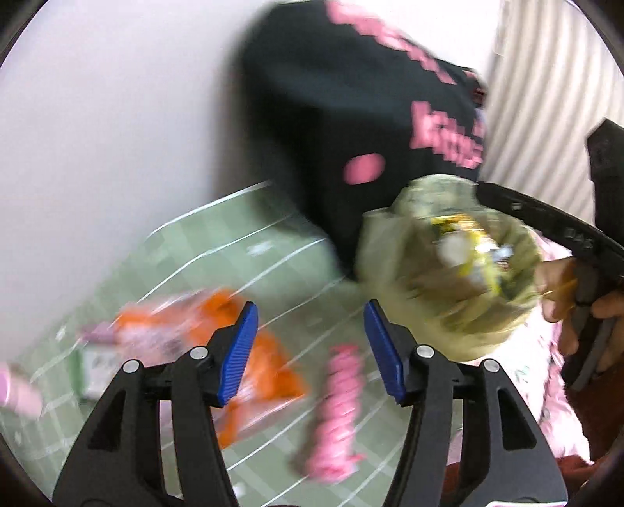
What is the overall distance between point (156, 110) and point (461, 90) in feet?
1.919

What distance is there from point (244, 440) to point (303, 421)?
5.9cm

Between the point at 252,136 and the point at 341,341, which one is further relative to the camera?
the point at 341,341

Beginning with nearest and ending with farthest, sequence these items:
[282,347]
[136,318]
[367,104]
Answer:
[136,318] < [367,104] < [282,347]

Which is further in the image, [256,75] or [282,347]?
[282,347]

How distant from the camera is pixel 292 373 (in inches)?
7.77

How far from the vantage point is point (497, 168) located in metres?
1.334

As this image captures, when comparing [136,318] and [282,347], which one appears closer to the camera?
[136,318]

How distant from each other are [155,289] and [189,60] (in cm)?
22.0

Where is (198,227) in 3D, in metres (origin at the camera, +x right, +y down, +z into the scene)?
(-0.111, -0.023, 0.223)

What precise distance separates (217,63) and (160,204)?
0.507 ft

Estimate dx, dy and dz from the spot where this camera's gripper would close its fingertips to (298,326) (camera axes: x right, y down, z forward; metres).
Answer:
(-0.011, 0.044, 0.110)

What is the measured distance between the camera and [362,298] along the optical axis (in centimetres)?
26.0

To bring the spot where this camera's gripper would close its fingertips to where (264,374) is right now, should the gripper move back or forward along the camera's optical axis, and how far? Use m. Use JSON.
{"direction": "forward", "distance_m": 0.058}

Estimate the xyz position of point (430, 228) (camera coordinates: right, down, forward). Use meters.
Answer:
(0.123, -0.022, 0.221)

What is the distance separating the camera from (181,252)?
0.207 metres

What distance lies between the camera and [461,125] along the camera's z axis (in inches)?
13.03

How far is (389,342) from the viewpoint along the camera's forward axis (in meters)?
0.082

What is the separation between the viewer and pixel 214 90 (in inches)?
7.11

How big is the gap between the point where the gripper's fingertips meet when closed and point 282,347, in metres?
0.121

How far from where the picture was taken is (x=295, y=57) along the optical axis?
0.526ft

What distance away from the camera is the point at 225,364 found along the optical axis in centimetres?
7.0

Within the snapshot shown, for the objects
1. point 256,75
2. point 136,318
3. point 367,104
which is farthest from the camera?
point 367,104

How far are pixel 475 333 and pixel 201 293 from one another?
0.287m

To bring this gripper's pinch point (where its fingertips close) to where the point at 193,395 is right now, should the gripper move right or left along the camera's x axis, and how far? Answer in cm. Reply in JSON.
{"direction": "left", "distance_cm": 3.2}

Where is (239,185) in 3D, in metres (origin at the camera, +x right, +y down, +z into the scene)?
(-0.088, -0.082, 0.288)

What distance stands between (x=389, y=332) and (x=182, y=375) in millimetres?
76
